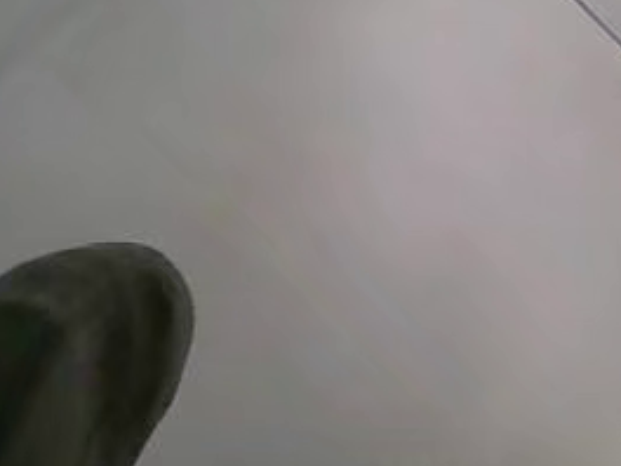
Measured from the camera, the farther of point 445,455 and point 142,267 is point 445,455.
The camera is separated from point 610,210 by 23.4 inches.
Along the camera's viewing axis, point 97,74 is 26.0 inches out.
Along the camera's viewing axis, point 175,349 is 4.1 inches out.
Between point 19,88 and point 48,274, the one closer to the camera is point 48,274.
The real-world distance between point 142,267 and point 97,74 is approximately 23.0 inches.
